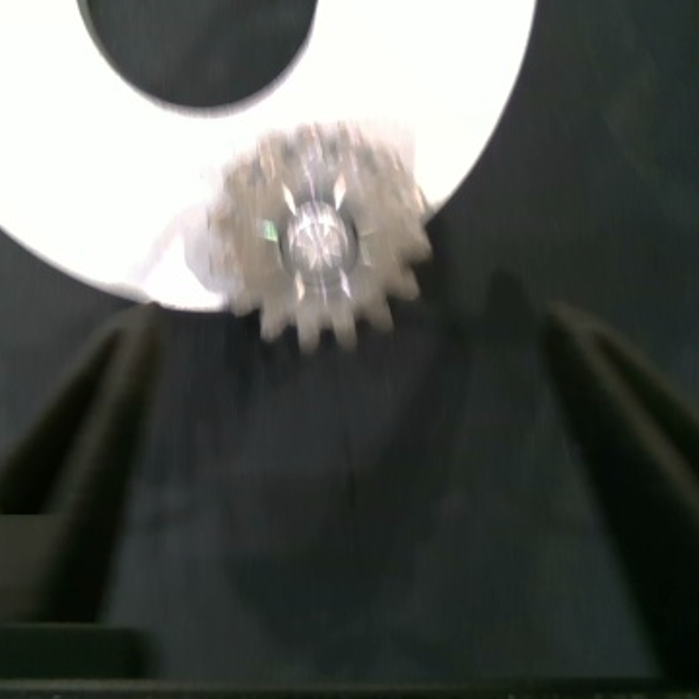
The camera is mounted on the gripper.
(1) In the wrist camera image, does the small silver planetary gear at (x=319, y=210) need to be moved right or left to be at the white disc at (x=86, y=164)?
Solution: left
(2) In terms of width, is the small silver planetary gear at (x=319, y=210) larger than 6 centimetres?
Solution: no
